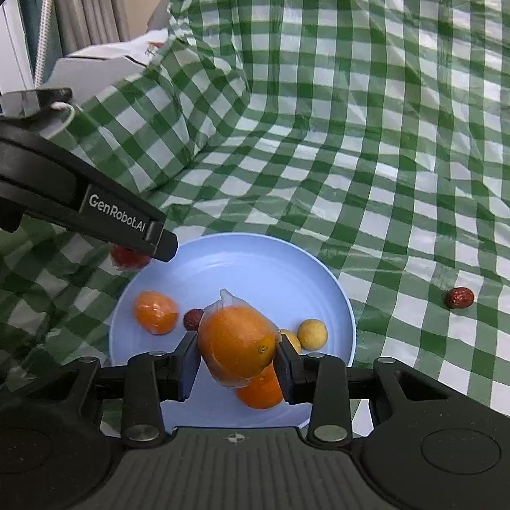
**Measuring horizontal pixel position from the image's left edge, is the dark red fruit located at [459, 298] farther from that edge than the orange fruit located at [155, 311]?**
yes

**To crop this photo so the orange fruit located at [155, 311] stays in but the dark red fruit located at [459, 298] is cut off, which side should I trim from, left or right?**
right

**Which way does the cloth located at [395, 128] travel if it's shoved outward, away from the photo's middle, left or right?**
right

**Pushing it toward the image centre, which direction does the cloth located at [395, 128] go: left or right?**
left

